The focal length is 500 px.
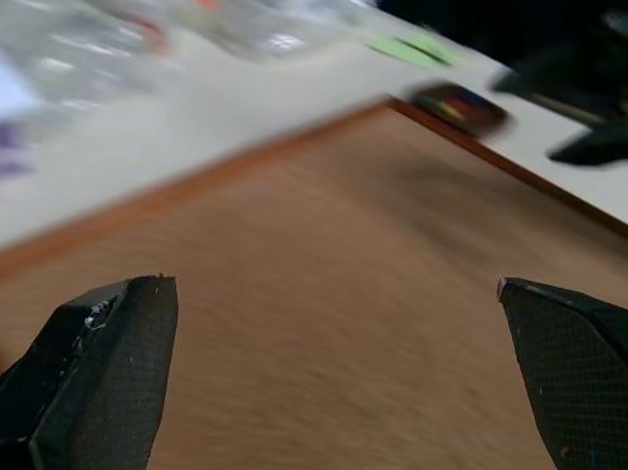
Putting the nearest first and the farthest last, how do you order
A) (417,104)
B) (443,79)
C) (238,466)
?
1. (238,466)
2. (417,104)
3. (443,79)

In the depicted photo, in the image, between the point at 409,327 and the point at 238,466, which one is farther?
the point at 409,327

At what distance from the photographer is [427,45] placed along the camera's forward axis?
0.65m

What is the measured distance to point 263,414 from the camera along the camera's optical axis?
0.666 feet

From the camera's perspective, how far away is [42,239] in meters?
0.25

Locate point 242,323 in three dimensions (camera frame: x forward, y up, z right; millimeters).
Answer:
(236, -43, -35)

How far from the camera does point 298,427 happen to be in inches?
7.95

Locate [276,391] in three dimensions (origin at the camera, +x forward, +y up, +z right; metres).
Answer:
(0.213, -0.069, -0.017)

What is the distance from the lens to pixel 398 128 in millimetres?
440

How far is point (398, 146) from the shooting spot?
1.359 ft

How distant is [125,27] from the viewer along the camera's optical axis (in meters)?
0.43

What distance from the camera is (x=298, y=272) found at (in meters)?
0.27

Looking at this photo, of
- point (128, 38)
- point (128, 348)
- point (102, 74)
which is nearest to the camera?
point (128, 348)

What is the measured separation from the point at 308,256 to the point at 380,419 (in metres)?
0.10

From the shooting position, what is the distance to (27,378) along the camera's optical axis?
0.06 m

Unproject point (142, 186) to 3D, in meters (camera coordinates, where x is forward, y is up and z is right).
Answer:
(0.311, 0.031, -0.109)

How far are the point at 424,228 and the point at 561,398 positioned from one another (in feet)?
0.83

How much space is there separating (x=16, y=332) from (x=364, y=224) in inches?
8.02

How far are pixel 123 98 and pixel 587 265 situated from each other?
0.36 m

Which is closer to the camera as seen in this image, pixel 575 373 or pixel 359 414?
pixel 575 373

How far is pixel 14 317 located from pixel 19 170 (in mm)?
119

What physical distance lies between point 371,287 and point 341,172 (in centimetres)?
11.3
